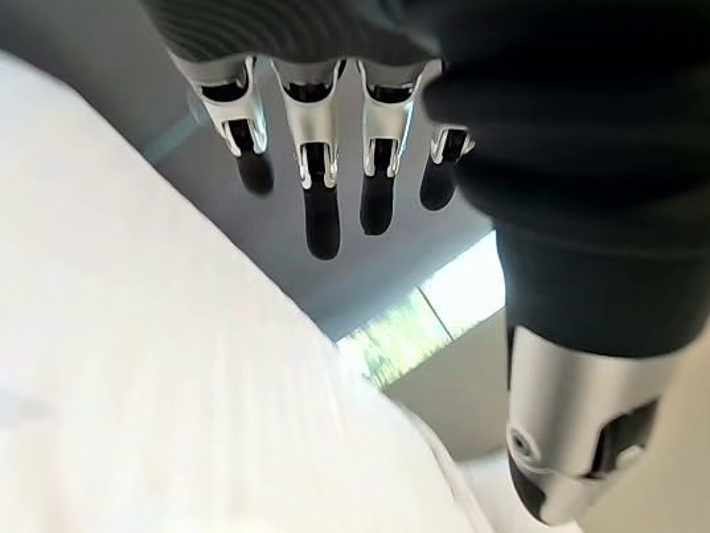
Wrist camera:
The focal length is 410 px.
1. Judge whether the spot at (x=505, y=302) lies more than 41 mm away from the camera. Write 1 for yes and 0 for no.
1
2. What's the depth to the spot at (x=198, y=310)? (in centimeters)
55.1
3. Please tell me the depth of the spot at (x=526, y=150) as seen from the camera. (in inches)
2.5
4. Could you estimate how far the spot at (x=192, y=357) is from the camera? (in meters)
0.460
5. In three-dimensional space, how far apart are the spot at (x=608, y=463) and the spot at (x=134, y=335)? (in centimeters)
41.6
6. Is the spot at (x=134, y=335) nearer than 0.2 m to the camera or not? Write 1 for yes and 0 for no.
0
